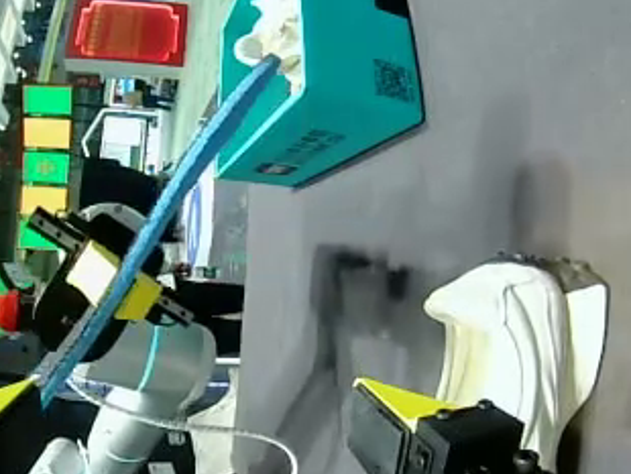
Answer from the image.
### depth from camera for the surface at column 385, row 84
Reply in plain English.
Measured from the camera, the surface at column 385, row 84 is 16.3 inches away.

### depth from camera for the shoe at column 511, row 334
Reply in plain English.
Measured from the camera, the shoe at column 511, row 334 is 8.5 inches away.

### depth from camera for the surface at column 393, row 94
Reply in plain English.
Measured from the camera, the surface at column 393, row 94 is 16.4 inches away.

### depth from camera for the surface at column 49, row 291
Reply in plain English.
Measured from the camera, the surface at column 49, row 291 is 10.4 inches away.

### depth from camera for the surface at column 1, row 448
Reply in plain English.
Measured from the camera, the surface at column 1, row 448 is 2.6 inches away.

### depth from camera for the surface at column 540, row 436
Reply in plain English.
Measured from the camera, the surface at column 540, row 436 is 8.1 inches away.

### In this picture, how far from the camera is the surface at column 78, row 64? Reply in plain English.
The surface at column 78, row 64 appears at a camera distance of 257.3 inches.

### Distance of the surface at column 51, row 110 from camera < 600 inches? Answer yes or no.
Yes

